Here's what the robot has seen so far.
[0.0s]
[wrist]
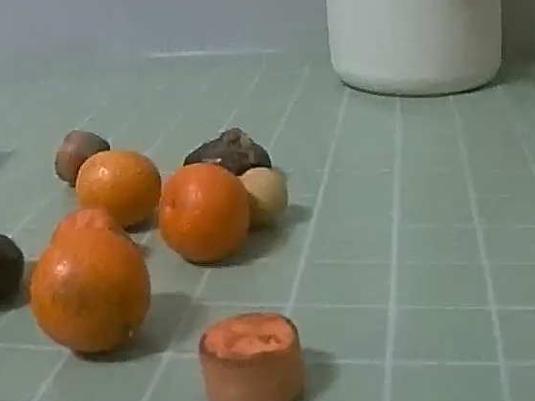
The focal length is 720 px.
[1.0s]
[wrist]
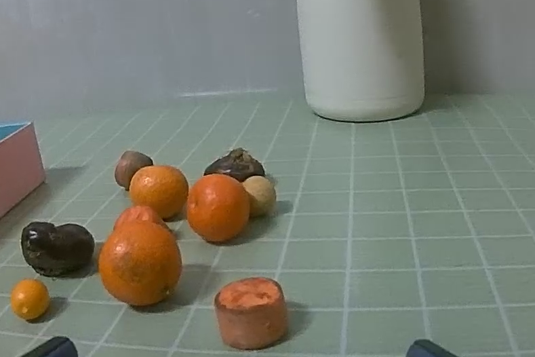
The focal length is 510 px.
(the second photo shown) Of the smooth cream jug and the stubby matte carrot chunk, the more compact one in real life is the stubby matte carrot chunk.
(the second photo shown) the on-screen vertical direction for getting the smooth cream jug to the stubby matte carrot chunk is down
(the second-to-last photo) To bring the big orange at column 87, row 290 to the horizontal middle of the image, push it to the right.
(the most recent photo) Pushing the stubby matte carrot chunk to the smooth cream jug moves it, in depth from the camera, farther
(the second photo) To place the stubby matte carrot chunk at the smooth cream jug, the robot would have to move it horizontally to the right in the image.
